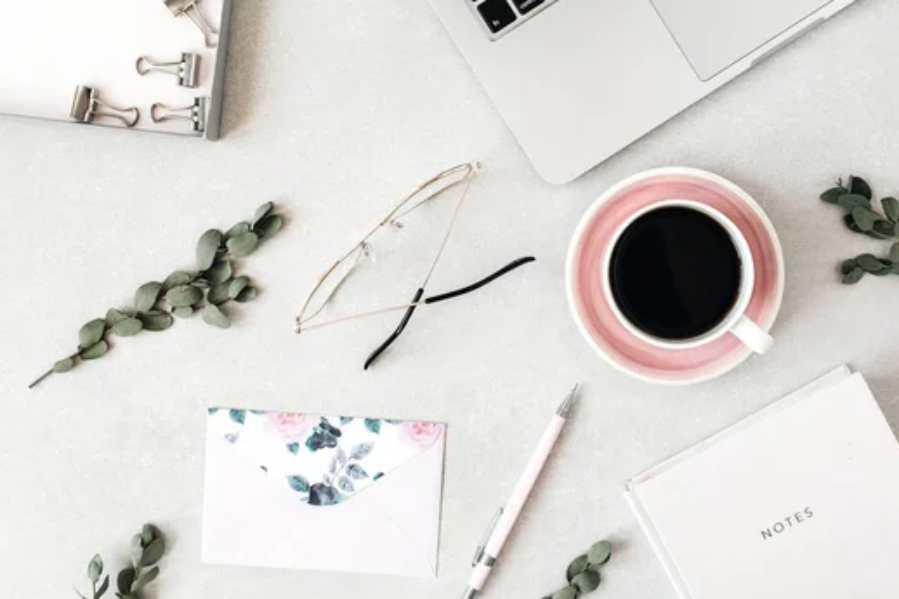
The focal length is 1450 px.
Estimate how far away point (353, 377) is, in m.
0.85
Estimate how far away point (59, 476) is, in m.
0.86
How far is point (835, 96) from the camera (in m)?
0.84
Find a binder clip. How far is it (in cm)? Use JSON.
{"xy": [99, 108], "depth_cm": 81.9}
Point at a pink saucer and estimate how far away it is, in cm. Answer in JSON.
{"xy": [597, 296], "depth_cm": 82.2}
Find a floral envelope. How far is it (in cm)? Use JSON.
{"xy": [323, 492], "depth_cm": 84.7}
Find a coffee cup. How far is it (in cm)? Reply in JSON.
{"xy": [682, 276], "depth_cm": 79.0}
